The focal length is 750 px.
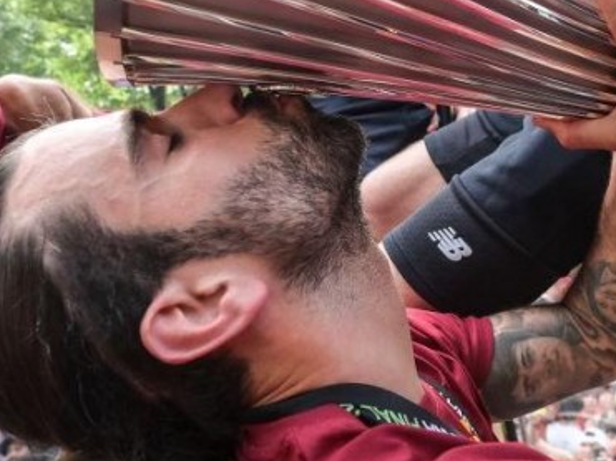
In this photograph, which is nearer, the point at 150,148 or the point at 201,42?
the point at 201,42

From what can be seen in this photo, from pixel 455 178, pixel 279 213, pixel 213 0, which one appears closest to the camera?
pixel 213 0

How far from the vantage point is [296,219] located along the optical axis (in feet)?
3.03

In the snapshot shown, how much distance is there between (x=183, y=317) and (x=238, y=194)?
15 cm

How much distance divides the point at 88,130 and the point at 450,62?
55cm

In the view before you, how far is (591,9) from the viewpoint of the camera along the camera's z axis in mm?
697

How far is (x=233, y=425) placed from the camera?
98 centimetres

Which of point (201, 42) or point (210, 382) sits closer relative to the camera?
point (201, 42)

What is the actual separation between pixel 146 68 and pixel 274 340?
36 centimetres

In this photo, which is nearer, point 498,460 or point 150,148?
point 498,460

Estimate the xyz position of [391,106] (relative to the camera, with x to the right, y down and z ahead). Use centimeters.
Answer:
(20, -30, 177)

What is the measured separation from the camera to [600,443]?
415 cm

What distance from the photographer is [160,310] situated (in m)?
0.93

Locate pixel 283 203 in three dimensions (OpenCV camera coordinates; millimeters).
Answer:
(-27, -35, 918)

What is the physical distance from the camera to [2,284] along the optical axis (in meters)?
1.03

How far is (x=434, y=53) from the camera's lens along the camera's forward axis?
2.32 feet

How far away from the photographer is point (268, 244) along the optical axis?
931 millimetres

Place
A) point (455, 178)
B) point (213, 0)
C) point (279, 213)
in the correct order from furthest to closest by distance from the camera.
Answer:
point (455, 178)
point (279, 213)
point (213, 0)

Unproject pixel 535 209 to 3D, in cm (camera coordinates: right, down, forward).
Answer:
(35, -3, 113)

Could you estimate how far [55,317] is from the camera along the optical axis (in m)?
1.00

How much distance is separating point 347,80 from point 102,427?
0.58 m

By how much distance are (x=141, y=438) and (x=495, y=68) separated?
66cm

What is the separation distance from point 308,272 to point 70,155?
0.35 metres
